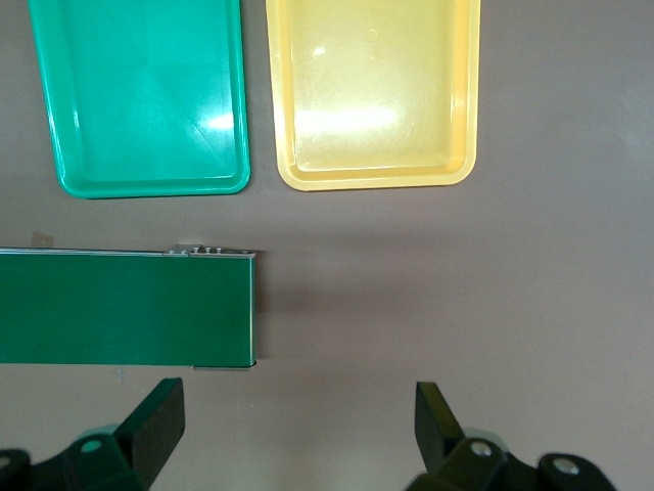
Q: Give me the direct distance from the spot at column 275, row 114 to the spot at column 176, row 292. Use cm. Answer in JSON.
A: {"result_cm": 26.3}
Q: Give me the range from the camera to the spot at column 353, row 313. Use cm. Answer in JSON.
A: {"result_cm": 58.9}
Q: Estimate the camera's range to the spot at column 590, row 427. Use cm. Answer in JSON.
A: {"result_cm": 64.0}
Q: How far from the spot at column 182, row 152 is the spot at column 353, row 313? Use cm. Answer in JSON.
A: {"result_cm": 33.1}
